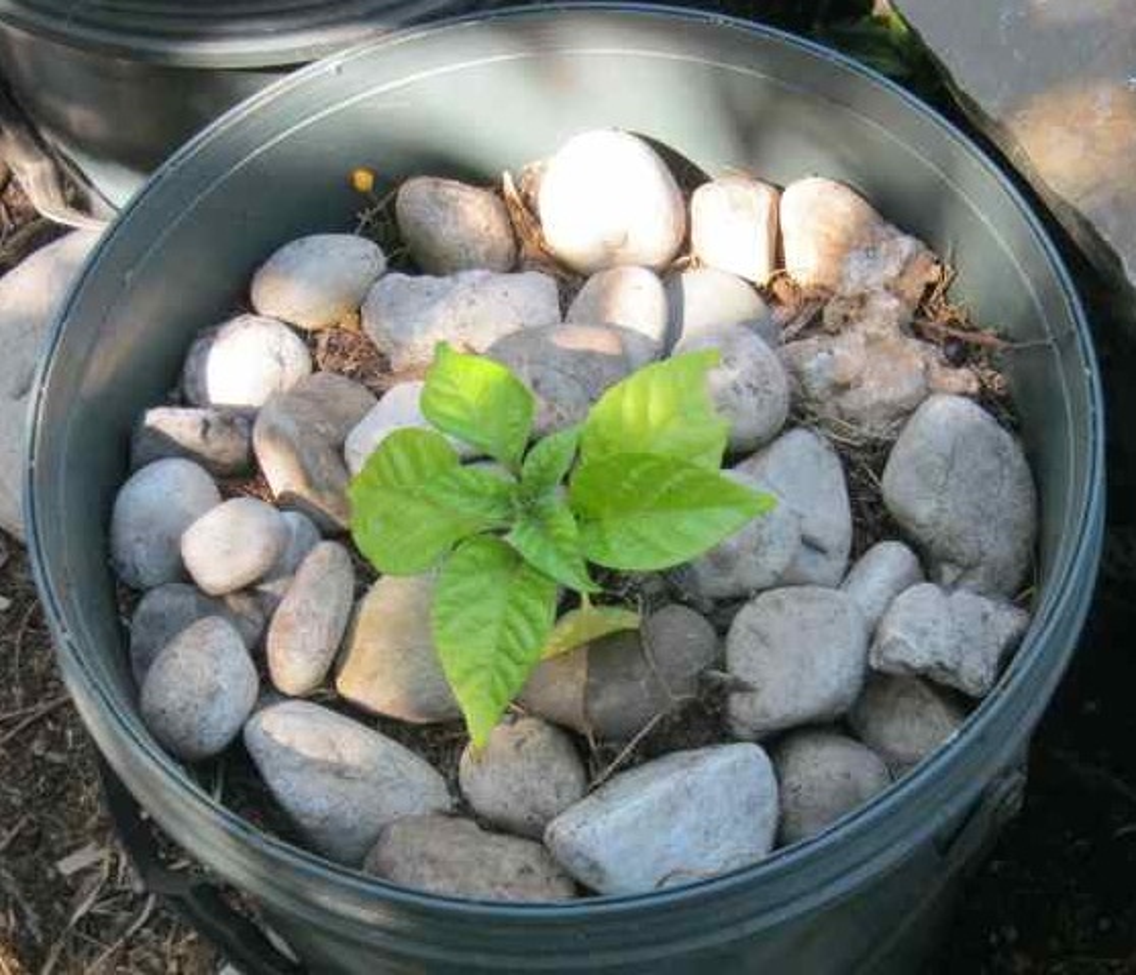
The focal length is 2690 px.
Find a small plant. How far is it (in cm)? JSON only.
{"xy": [543, 510], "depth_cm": 74.3}
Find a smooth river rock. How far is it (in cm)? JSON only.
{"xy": [672, 820], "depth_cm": 73.7}
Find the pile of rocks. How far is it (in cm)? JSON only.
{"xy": [763, 588], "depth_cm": 78.8}
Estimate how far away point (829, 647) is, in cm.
76.7
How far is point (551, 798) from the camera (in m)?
0.760
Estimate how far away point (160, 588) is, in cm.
81.0
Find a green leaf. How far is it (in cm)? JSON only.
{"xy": [490, 627], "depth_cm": 72.6}
